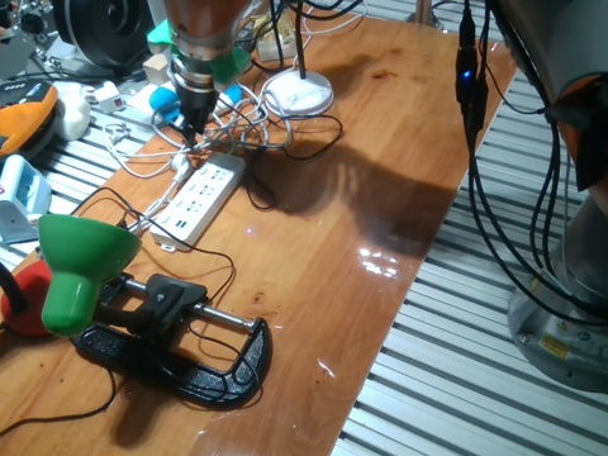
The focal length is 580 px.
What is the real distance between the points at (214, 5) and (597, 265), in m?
0.577
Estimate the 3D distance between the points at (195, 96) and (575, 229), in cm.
61.9
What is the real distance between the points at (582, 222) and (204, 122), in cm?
69.3
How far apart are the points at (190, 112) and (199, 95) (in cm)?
4.6
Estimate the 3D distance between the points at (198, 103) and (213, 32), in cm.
17.2
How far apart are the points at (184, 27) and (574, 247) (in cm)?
59.5
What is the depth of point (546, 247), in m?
0.733
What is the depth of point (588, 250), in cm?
67.6
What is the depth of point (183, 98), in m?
0.970
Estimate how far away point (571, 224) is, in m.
0.699
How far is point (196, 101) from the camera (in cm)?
96.7
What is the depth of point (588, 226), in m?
0.684
